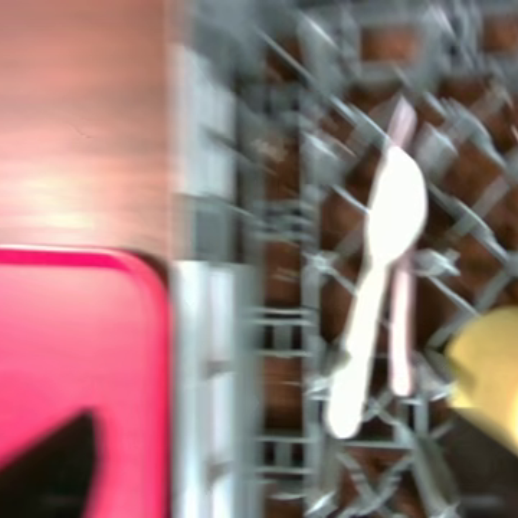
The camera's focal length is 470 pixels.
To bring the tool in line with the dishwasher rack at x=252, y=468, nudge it left.
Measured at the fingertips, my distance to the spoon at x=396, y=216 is sixteen centimetres.
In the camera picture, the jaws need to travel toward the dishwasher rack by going down.
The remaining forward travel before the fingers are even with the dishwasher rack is thirteen centimetres.
